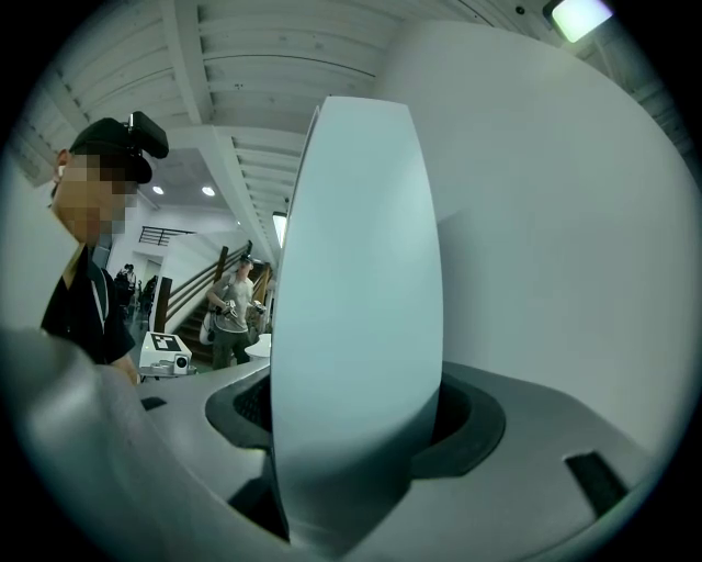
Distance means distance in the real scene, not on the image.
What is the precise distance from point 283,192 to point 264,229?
1318 millimetres

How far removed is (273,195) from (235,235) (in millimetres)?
3780

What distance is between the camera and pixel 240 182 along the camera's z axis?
5.253 ft

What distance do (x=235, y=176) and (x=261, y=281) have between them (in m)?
3.22

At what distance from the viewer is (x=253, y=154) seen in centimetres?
133.9

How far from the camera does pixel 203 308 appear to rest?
334.4 centimetres

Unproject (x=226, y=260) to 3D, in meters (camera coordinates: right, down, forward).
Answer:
(-3.721, -0.517, 4.219)

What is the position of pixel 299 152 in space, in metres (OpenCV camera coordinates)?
(-0.511, -1.244, 1.361)

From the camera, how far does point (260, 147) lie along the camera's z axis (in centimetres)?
127.7

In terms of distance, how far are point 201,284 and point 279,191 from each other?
3.29 m

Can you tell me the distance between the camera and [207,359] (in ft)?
9.71

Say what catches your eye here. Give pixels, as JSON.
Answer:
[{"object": "panel", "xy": [351, 273]}]

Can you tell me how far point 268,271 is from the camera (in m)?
4.57

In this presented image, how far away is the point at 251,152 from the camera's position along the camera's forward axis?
1.30 metres

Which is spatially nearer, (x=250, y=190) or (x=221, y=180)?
(x=221, y=180)

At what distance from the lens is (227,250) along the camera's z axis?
4142mm
